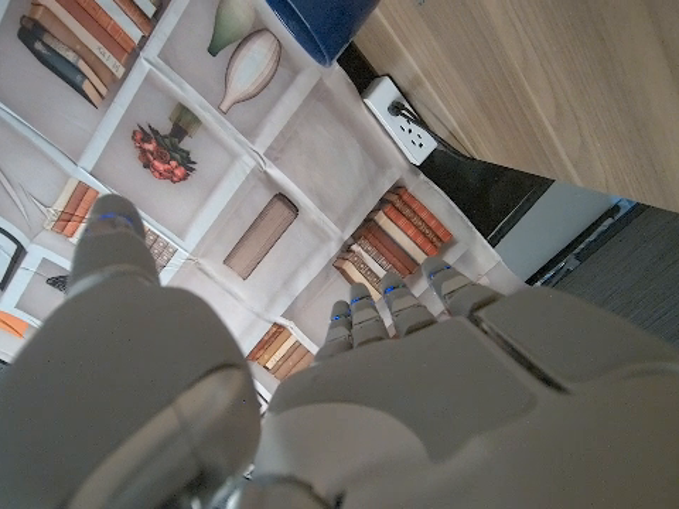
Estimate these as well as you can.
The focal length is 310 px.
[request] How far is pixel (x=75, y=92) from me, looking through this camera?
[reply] 43.1 centimeters
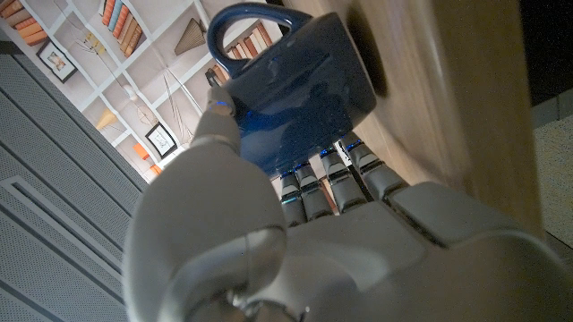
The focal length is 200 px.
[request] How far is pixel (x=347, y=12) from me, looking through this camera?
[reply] 11.7 centimeters
